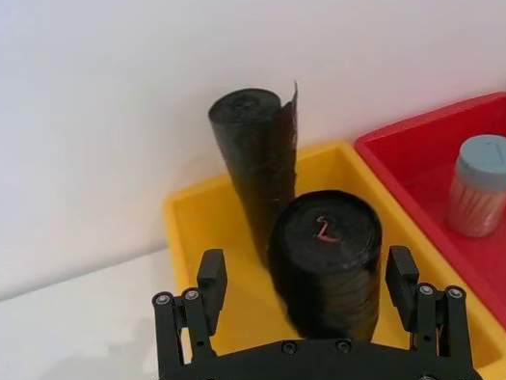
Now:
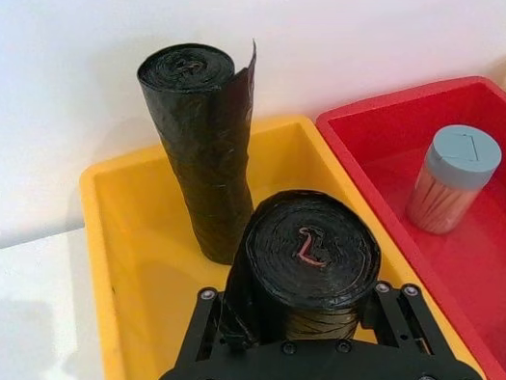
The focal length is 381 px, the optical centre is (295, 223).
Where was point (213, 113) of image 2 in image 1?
[266, 138]
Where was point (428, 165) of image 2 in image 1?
[458, 173]
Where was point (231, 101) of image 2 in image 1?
[280, 128]
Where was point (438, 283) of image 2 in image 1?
[469, 270]
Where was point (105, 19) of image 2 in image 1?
[182, 79]
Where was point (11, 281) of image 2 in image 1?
[110, 294]
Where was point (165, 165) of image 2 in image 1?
[229, 189]
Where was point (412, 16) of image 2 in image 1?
[431, 47]
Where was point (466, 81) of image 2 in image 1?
[491, 97]
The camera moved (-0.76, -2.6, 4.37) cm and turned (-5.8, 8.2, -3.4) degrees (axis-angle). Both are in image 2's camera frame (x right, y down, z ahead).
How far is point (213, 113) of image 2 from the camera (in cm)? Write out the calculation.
Same point in image 1: (266, 138)
Lens distortion: small
Corrected for the turn = (266, 138) rotated by (5.8, -8.2, 3.4) degrees = (215, 91)
Parallax in y = 91 - 113 = -22 px
Pixels from centre = 91 - 223 = -132 px
Depth = (focal length * move down - pixels from centre * move ahead) / parallax = (381 * (-2.6) - (-132) * 4.37) / (-22) = (-990.6 - (-576.84)) / (-22) = -413.76 / (-22) = 18.8 cm
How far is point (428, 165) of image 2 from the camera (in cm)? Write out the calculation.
Same point in image 1: (458, 173)
Lens distortion: small
Corrected for the turn = (458, 173) rotated by (5.8, -8.2, 3.4) degrees = (403, 145)
Parallax in x = 403 - 428 = -25 px
Pixels from centre = 403 - 295 = 108 px
Depth = (focal length * move right - pixels from centre * move ahead) / parallax = (381 * (-0.76) - 108 * 4.37) / (-25) = (-289.56 - 471.96) / (-25) = -761.52 / (-25) = 30.5 cm
